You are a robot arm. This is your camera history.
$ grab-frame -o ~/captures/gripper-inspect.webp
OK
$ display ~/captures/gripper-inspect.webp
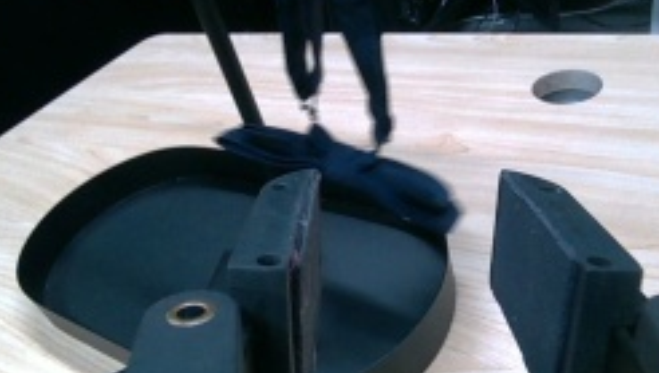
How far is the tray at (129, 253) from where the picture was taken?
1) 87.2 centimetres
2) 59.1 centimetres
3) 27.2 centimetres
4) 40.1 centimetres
4) 40.1 centimetres
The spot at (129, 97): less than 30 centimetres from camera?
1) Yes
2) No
2) No
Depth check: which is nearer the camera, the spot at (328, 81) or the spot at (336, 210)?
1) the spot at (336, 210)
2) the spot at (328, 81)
1) the spot at (336, 210)
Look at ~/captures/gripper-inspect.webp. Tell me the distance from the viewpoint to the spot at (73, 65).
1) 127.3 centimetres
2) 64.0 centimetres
1) 127.3 centimetres
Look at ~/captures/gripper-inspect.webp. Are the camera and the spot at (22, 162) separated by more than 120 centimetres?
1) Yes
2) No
2) No
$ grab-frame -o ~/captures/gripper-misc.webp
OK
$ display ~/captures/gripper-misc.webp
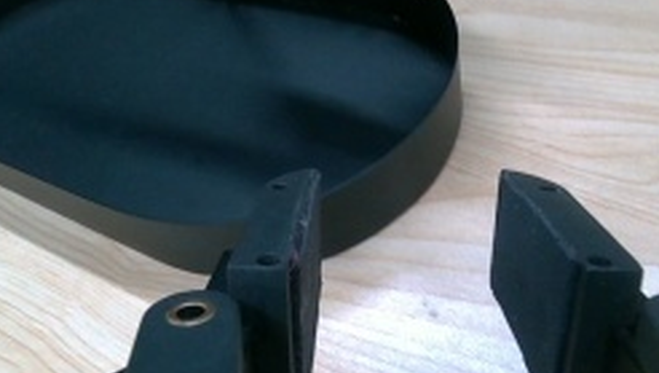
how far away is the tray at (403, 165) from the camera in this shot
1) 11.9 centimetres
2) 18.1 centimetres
2) 18.1 centimetres
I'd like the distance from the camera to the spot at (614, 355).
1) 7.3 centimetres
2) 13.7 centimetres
1) 7.3 centimetres
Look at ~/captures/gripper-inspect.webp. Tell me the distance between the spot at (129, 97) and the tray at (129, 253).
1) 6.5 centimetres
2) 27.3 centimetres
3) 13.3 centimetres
2) 27.3 centimetres
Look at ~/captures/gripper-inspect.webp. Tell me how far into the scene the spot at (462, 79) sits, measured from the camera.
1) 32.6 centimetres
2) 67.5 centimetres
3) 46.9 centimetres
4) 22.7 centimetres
3) 46.9 centimetres
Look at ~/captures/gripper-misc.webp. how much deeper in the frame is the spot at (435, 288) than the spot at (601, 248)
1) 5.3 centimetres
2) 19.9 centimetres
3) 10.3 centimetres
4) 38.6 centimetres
3) 10.3 centimetres
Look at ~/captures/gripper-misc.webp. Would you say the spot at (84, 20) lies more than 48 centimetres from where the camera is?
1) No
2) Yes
1) No
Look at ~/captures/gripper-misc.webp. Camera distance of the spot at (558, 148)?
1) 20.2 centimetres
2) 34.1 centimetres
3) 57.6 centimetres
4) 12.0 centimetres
1) 20.2 centimetres
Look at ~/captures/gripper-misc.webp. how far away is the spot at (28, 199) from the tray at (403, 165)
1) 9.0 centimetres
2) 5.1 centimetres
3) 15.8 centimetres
3) 15.8 centimetres
